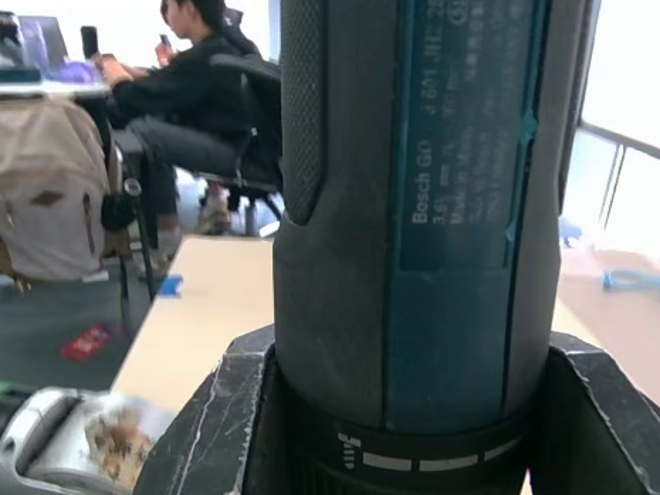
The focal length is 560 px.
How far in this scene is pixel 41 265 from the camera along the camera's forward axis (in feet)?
4.185

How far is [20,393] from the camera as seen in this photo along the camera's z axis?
0.242 m

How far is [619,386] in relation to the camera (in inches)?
2.62

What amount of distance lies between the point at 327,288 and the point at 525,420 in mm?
33

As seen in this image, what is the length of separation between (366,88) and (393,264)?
0.019 metres

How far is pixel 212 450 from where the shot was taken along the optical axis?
0.200 ft

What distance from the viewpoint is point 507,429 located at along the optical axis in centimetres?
7.0

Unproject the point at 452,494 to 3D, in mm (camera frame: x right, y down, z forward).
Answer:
(16, 32, 70)

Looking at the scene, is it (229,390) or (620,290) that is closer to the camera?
(229,390)

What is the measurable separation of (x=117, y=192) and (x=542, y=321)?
134.6 centimetres

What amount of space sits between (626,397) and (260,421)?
44 mm

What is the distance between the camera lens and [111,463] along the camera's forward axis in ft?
0.717

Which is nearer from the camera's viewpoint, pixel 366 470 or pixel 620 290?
pixel 366 470

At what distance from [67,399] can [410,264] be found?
226 millimetres

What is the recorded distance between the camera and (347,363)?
6.6 cm

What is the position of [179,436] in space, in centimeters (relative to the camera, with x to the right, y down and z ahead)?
(-1.7, 2.2, 6.5)

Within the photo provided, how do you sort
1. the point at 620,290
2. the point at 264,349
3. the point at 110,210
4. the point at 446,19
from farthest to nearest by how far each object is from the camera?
1. the point at 110,210
2. the point at 620,290
3. the point at 264,349
4. the point at 446,19

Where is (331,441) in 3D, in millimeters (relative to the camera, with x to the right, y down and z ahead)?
(0, 25, 71)

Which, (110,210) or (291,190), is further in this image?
(110,210)

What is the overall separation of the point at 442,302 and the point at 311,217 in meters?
0.018

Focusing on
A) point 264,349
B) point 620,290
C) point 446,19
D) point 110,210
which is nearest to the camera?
point 446,19

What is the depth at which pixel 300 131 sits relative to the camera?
0.211ft

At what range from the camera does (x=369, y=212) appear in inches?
2.39
